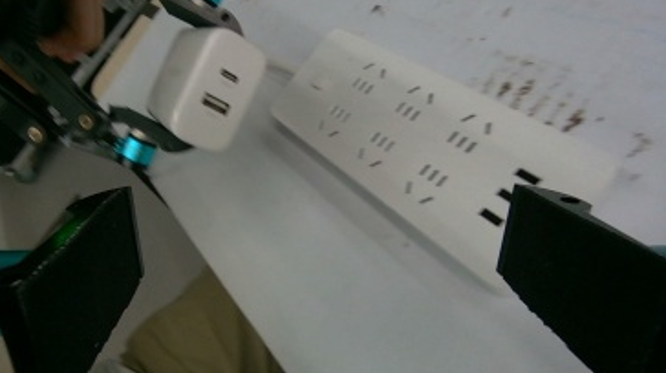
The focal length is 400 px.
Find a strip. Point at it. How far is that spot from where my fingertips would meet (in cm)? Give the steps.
Where the fingertips would meet: pixel (310, 225), depth ≈ 11.2 cm
Strip: pixel (443, 149), depth ≈ 23.7 cm
Forward = object depth − fingertip depth = 23.7 − 11.2 = 12.5 cm
Right of the fingertips ≈ 8.9 cm
Down from the fingertips ≈ -3.8 cm
Distance = √(forward² + right² + down²) = √(12.5² + 8.9² + (-3.8)²) = 15.8 cm
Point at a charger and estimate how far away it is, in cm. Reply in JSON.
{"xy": [207, 85], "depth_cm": 15.7}
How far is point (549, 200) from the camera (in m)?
0.09
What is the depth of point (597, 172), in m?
0.19
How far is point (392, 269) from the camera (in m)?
0.26
